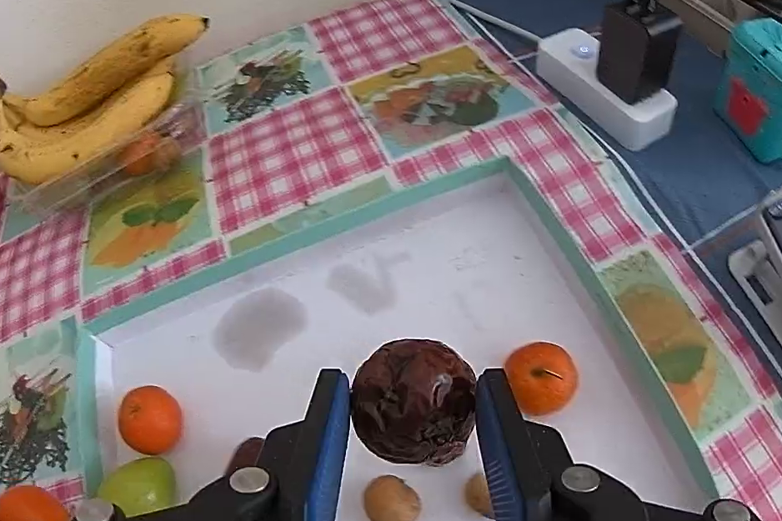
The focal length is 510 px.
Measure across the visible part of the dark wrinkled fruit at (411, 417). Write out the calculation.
Actual size ≈ 3.0 cm
Opposite edges: (410, 463), (415, 339)
Size in pixels = sqrt((415 - 410)^2 + (463 - 339)^2) = 124 px
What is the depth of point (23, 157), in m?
0.316
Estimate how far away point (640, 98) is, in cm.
31.3
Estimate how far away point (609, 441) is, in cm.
22.4
